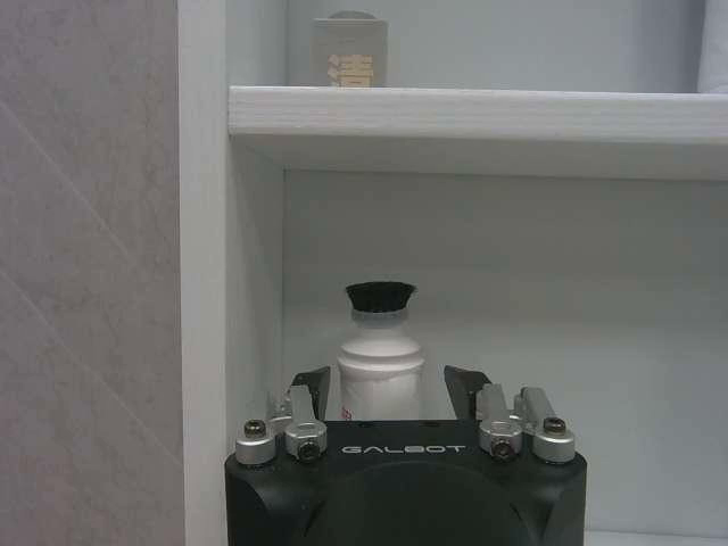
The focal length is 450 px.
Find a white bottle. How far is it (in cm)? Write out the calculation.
Position in the image: (380, 363)
Endpoints: (341, 351), (421, 351)
Size in pixels = 421 - 341 = 80 px
Real size ≈ 3.6 cm
Distance from the camera = focal length * real size / size in pixels = 450 * 3.6 / 80 = 20.2 cm
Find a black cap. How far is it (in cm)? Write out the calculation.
Position in the image: (388, 296)
Endpoints: (348, 296), (410, 296)
Size in pixels = 410 - 348 = 62 px
Real size ≈ 2.7 cm
Distance from the camera = focal length * real size / size in pixels = 450 * 2.7 / 62 = 19.6 cm
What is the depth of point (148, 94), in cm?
26.2
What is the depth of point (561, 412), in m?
0.26
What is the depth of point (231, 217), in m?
0.17
